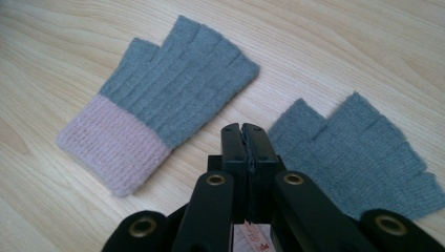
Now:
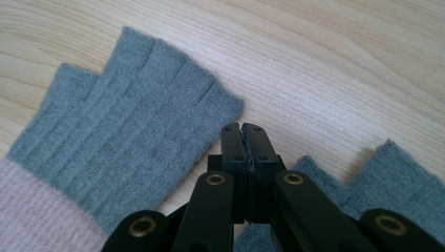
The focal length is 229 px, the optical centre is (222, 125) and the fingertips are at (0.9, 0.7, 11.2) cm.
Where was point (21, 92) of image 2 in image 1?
[104, 56]
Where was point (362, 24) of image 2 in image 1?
[343, 22]
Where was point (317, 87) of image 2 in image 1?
[310, 61]
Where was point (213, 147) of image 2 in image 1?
[237, 95]
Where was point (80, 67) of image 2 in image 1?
[147, 40]
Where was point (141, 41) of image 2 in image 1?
[191, 25]
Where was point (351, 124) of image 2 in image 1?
[331, 85]
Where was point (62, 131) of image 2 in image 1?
[134, 80]
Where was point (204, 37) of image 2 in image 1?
[233, 25]
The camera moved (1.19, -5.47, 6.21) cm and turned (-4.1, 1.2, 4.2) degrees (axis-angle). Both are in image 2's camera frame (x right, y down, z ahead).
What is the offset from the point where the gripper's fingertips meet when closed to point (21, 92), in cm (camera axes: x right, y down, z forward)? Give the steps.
Same point in image 1: (104, 56)
Lens distortion: small
With the camera's turn undone = (104, 56) rotated by (4.1, -1.2, -4.2) degrees = (89, 46)
Shift in x = 89 - 21 = 68 px
Pixels from centre = 89 - 222 = -133 px
Depth = (focal length · move right - pixels from centre · move ahead) / shift = (229 · 1.19 - (-133) · 6.21) / 68 = (272.51 - (-825.93)) / 68 = 1098.44 / 68 = 16.2 cm
Right of the camera ≈ -14.4 cm
Down from the camera ≈ -2.4 cm
Offset = (right, down, depth) - fingertips = (-14.4, -2.4, 16.2) - (0.9, 0.7, 11.2) = (-15.3, -3.1, 5.0) cm
Between the fingers? no
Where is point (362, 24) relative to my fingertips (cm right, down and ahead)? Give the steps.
Same point in image 1: (343, 22)
Lens distortion: small
With the camera's turn undone = (343, 22) rotated by (4.1, -1.2, -4.2) degrees = (333, -6)
Shift in y = -6 - 24 = -30 px
Pixels from centre = -6 - 125 = -131 px
Depth = (focal length · move down - pixels from centre · move ahead) / shift = (229 · (-5.47) - (-131) · 6.21) / (-30) = (-1252.63 - (-813.51)) / (-30) = -439.12 / (-30) = 14.6 cm
Right of the camera ≈ 9.1 cm
Down from the camera ≈ -6.5 cm
Offset = (right, down, depth) - fingertips = (9.1, -6.5, 14.6) - (0.9, 0.7, 11.2) = (8.2, -7.2, 3.4) cm
Between the fingers? no
